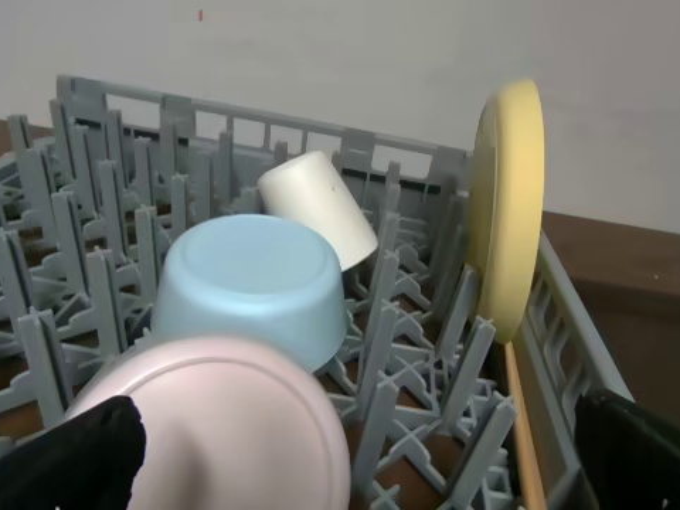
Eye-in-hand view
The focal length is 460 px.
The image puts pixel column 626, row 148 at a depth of 0.561 m.
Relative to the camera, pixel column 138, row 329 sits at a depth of 0.310 m.
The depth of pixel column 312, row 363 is 0.259 m.
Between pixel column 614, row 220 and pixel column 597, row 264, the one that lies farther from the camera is pixel column 614, row 220.
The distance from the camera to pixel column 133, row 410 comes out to 0.096 m.
